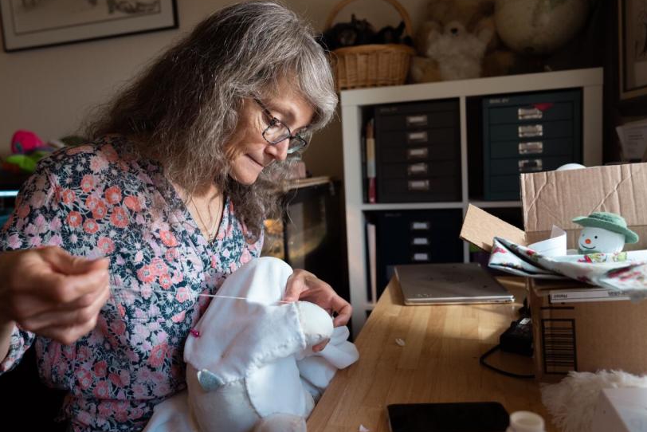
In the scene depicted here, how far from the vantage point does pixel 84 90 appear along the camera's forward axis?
99.0 inches

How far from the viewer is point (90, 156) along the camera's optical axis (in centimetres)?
89

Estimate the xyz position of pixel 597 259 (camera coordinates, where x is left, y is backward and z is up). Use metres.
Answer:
(-0.39, -0.76, -0.06)

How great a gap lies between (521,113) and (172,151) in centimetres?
121

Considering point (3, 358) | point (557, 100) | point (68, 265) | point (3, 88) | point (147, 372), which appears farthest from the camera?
point (3, 88)

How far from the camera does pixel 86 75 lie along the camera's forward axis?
2497mm

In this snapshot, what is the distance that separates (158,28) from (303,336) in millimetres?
2029

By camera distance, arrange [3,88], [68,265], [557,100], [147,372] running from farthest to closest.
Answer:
1. [3,88]
2. [557,100]
3. [147,372]
4. [68,265]

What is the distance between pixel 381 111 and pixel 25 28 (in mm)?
1870

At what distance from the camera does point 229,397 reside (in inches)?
28.7

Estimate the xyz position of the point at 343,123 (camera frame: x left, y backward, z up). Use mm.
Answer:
(-69, -1856, 330)

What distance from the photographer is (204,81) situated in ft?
3.01

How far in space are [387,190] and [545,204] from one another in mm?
1011

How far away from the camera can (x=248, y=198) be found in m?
1.14

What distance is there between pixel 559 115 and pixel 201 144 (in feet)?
4.08

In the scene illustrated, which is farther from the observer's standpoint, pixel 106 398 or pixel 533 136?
pixel 533 136

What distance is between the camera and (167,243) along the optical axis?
3.00ft

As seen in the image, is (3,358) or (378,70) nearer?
(3,358)

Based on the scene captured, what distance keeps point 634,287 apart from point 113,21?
2.42 meters

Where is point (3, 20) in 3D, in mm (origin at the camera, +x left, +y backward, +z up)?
(1571, -2520, 961)

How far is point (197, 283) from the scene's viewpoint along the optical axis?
3.05 feet

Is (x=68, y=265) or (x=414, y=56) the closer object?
(x=68, y=265)

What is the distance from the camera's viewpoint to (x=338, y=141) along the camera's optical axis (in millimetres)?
2252
